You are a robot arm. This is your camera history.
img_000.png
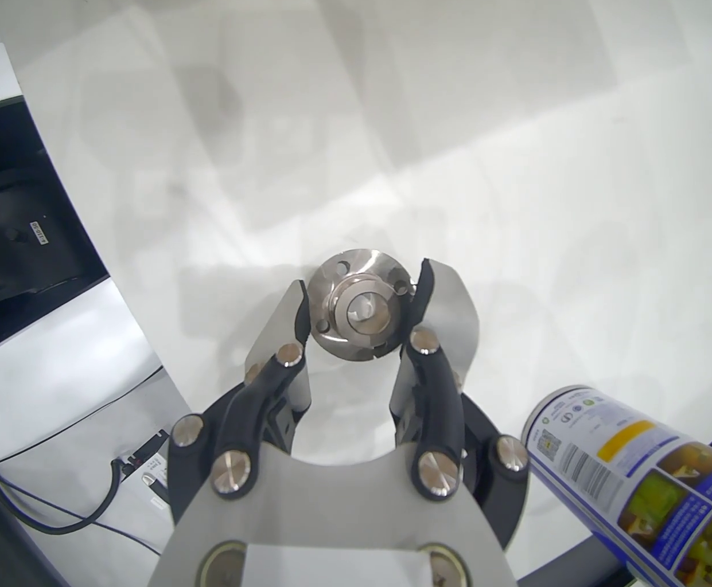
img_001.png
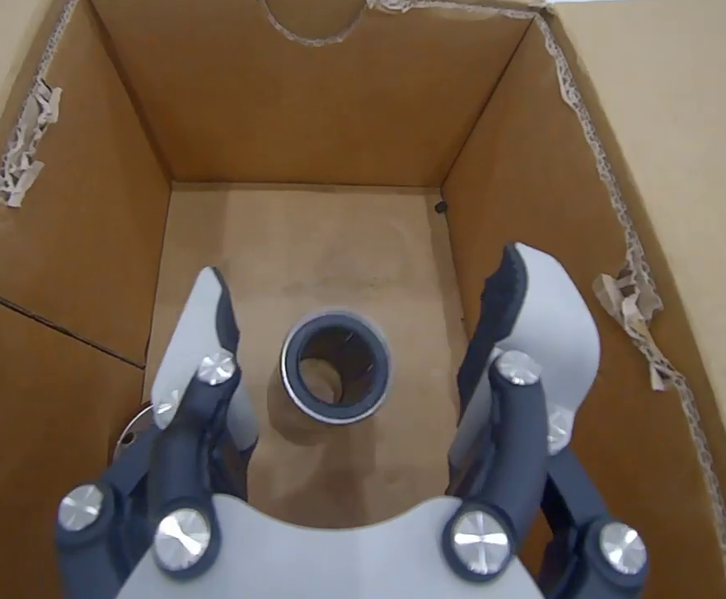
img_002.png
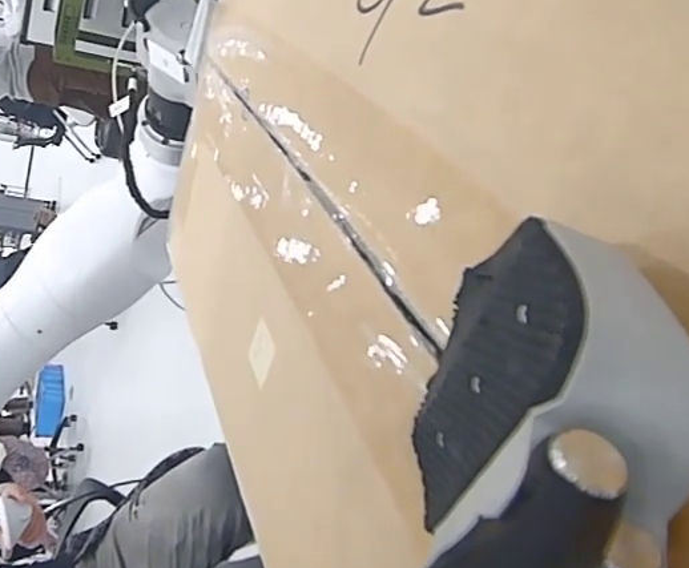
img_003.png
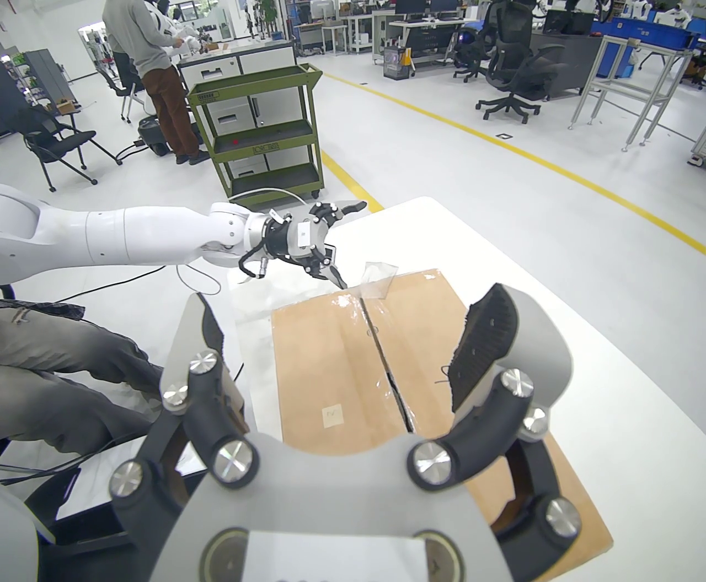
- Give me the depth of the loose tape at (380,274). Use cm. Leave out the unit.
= 36.4
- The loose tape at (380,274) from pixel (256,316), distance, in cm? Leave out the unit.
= 31.0
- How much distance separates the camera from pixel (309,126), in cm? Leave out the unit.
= 159.0
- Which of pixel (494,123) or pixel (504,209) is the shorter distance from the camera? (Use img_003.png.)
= pixel (504,209)
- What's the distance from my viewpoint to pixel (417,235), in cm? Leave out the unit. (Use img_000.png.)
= 14.3
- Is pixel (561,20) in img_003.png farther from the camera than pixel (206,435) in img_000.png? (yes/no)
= Yes
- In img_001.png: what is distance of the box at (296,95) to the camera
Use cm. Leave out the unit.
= 22.8
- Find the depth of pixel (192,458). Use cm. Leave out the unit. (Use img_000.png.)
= 6.2
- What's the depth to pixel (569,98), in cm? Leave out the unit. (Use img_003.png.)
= 300.6
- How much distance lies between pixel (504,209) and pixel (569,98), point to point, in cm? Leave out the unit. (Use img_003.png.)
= 296.3
